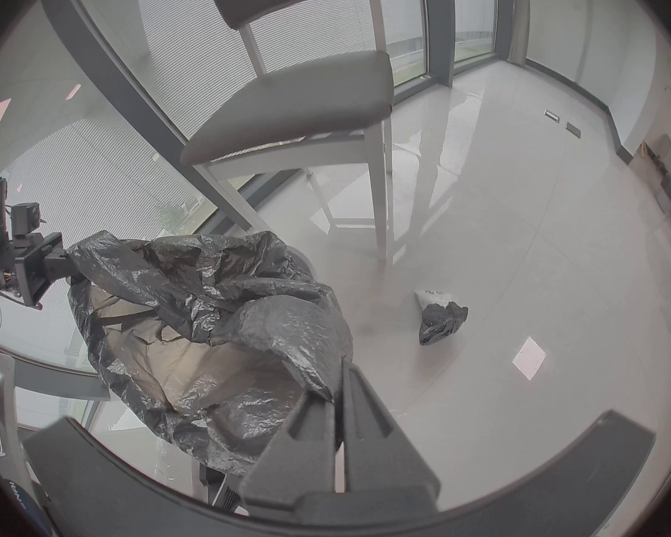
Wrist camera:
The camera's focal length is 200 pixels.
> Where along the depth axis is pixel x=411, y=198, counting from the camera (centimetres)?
62.9 centimetres from the camera.
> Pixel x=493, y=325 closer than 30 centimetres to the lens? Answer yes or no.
no
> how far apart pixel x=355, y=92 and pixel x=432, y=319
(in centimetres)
Around 39.6 centimetres.
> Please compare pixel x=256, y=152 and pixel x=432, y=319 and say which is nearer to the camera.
Pretty sure it's pixel x=256, y=152.
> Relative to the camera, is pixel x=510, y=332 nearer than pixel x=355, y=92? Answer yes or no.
no
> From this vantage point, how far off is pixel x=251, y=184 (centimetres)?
Roughly 76.6 centimetres.
